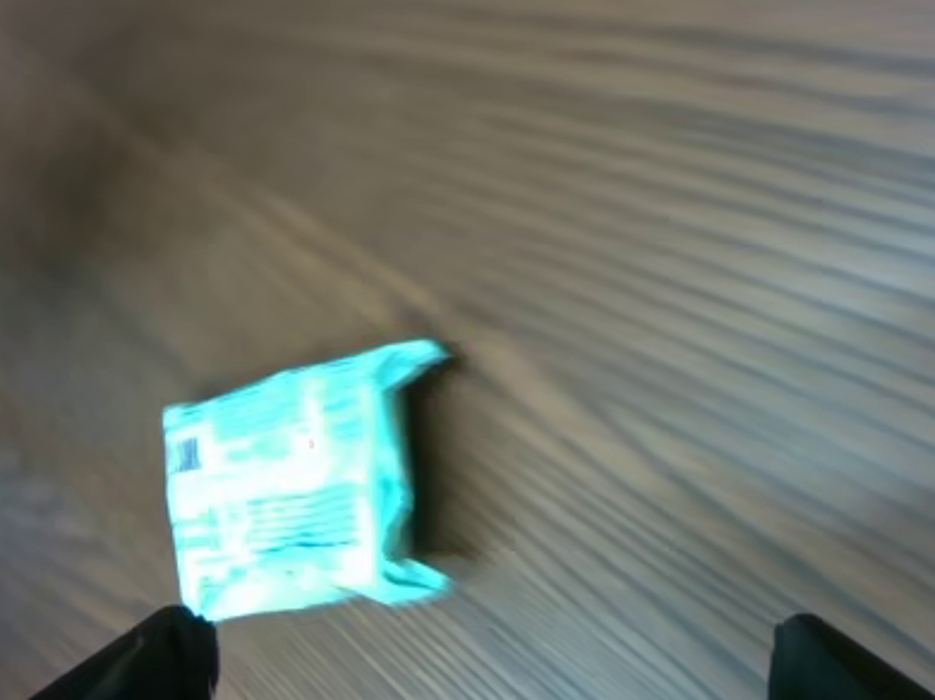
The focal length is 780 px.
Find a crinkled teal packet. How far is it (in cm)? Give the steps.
Pixel: (284, 451)
Edge pixels: (301, 368), (322, 602)
Apparent size = √((322 - 301)² + (602 - 368)²) = 235 px
True size ≈ 7.1 cm
Distance = focal length × true size / apparent size = 780 × 7.1 / 235 = 23.6 cm
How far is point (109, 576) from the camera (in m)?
0.319
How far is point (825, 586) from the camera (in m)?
0.186
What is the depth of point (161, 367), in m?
0.308
